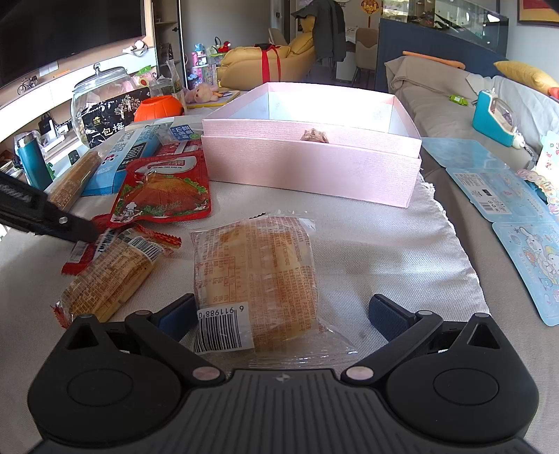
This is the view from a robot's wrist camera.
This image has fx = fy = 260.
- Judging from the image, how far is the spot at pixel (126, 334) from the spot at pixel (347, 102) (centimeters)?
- roughly 37.6 cm
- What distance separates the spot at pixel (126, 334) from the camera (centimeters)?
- roughly 7.4 cm
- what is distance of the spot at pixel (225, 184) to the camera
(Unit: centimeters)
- roughly 24.9 cm
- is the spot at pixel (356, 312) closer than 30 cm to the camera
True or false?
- true
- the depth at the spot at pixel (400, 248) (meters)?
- roughly 0.181 m
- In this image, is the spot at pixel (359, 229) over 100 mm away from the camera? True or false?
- true
